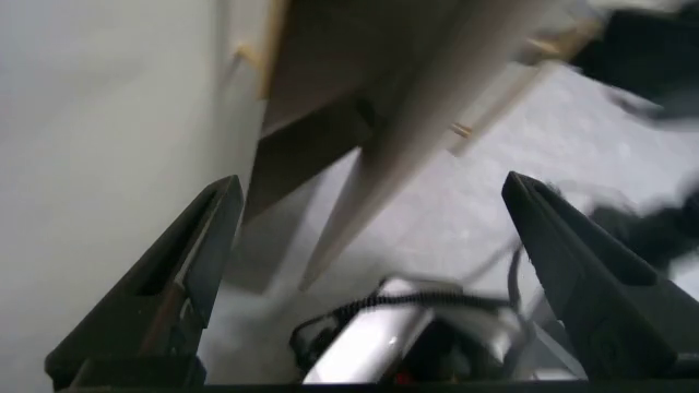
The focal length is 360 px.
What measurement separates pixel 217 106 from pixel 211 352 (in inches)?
20.91

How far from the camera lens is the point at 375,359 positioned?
51.3 cm

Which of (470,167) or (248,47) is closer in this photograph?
(248,47)

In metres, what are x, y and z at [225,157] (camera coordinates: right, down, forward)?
(-0.124, -0.043, 0.365)

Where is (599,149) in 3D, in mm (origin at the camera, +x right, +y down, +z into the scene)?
(1142, -232, 1607)

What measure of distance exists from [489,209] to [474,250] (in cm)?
17.3

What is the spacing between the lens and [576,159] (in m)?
1.486

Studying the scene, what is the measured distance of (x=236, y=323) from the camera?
68.7 cm

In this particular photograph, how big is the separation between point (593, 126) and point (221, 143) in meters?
1.874

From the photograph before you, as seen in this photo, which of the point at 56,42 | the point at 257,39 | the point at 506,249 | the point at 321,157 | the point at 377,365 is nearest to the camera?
the point at 56,42

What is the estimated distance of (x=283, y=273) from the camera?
2.513 ft

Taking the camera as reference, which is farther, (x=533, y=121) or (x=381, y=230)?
(x=533, y=121)

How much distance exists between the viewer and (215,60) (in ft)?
0.767

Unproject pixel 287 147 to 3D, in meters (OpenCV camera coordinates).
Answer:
(-0.126, -0.111, 0.763)

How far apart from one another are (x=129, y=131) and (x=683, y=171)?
2.479 m

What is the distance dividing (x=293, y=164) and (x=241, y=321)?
32.8 cm

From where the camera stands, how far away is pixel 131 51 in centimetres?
18.1

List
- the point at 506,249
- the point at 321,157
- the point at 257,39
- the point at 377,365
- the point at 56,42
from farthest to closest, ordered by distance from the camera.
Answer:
the point at 506,249 → the point at 321,157 → the point at 377,365 → the point at 257,39 → the point at 56,42

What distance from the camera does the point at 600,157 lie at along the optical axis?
1.576 metres

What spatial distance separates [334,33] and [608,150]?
1.627 metres

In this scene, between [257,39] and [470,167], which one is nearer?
[257,39]

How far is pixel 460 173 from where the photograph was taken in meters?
1.128

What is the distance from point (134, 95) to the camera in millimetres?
208
